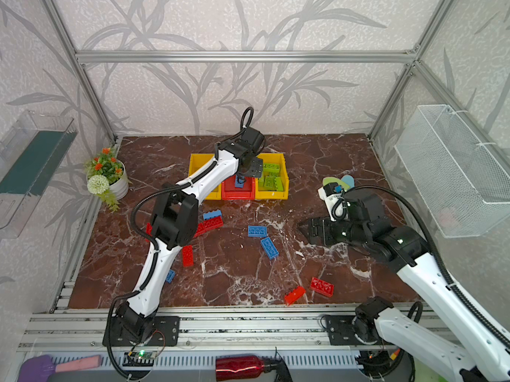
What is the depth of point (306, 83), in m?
1.07
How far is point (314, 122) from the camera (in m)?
1.23
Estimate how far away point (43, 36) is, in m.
0.83
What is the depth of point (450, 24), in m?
0.84
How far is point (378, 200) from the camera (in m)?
0.56
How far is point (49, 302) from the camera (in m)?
0.84
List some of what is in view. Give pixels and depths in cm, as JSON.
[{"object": "green lego long", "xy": [272, 183], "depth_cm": 103.3}, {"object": "blue lego", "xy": [258, 231], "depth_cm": 92.5}, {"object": "red lego studs up", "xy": [188, 261], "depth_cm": 85.6}, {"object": "red bottle", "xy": [227, 366], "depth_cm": 66.5}, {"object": "artificial orange flower plant", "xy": [104, 172], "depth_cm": 92.4}, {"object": "purple pink brush", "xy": [38, 368], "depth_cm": 69.5}]
